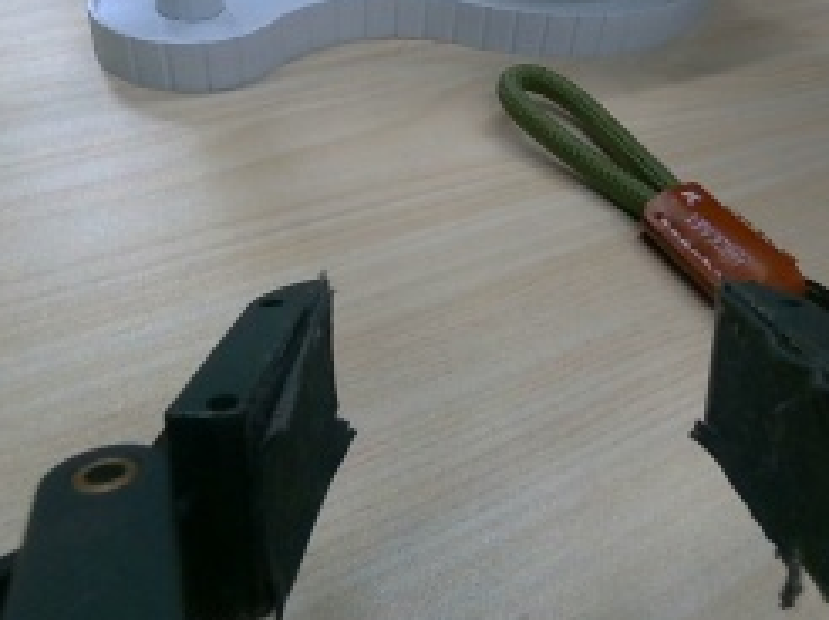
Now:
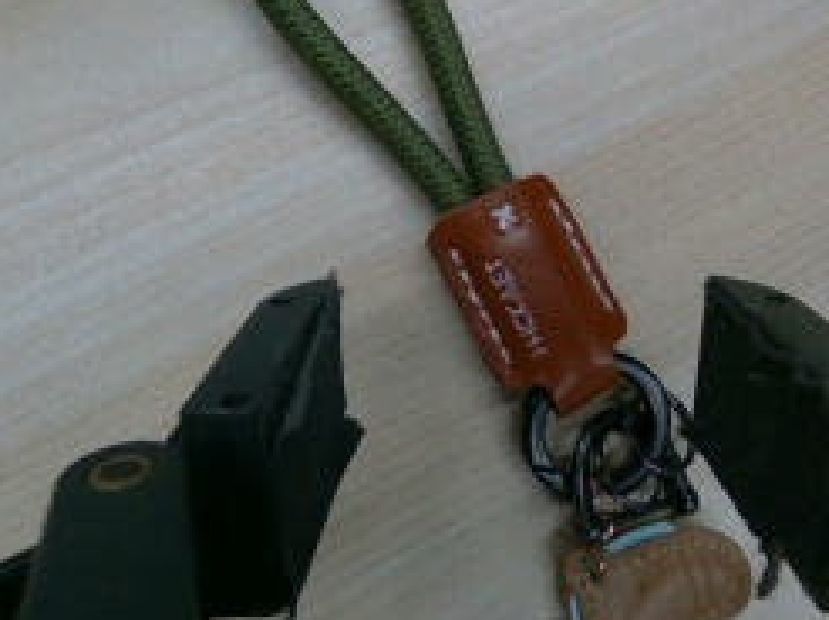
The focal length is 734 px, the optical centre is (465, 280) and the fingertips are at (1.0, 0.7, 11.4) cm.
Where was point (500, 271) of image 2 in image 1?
[698, 222]
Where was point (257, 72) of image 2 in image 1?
[511, 162]
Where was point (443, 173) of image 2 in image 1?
[640, 189]
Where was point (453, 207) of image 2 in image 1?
[653, 200]
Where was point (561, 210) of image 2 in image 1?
[724, 202]
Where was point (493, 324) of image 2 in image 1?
[704, 256]
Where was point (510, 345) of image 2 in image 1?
[722, 266]
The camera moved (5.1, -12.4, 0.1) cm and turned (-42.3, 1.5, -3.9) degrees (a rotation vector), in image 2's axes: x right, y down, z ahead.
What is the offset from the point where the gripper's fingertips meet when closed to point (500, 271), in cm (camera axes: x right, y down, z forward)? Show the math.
Match in image 1: (698, 222)
Lens distortion: small
With the camera's turn undone = (698, 222) rotated by (42.3, -1.5, 3.9) degrees = (802, -468)
Shift in y = -468 - 271 = -739 px
Pixels from centre = -468 - 280 = -748 px
Depth = (focal length * move down - pixels from centre * move ahead) / shift = (734 * (-12.4) - (-748) * 0.1) / (-739) = (-9101.6 - (-74.8)) / (-739) = -9026.8 / (-739) = 12.2 cm
Right of the camera = (x - centre x) * depth / focal length = (500 - 465) * 12.2 / 734 = 0.6 cm
Down from the camera = (y - centre y) * depth / focal length = (271 - 280) * 12.2 / 734 = -0.1 cm
From the fingertips = (right, down, depth) - fingertips = (0.6, -0.1, 12.2) - (1.0, 0.7, 11.4) = (-0.4, -0.8, 0.8) cm
Between the fingers? maybe
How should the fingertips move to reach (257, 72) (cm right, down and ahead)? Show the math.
Match in image 1: (511, 162)
Lens distortion: small
With the camera's turn undone = (511, 162) rotated by (42.3, -1.5, 3.9) degrees = (551, -632)
Shift in y = -632 - 72 = -704 px
Pixels from centre = -632 - 280 = -912 px
Depth = (focal length * move down - pixels from centre * move ahead) / shift = (734 * (-12.4) - (-912) * 0.1) / (-704) = (-9101.6 - (-91.2)) / (-704) = -9010.4 / (-704) = 12.8 cm
Right of the camera = (x - centre x) * depth / focal length = (257 - 465) * 12.8 / 734 = -3.6 cm
Down from the camera = (y - centre y) * depth / focal length = (72 - 280) * 12.8 / 734 = -3.6 cm
From the fingertips = (right, down, depth) - fingertips = (-3.6, -3.6, 12.8) - (1.0, 0.7, 11.4) = (-4.6, -4.3, 1.4) cm
Between the fingers? no
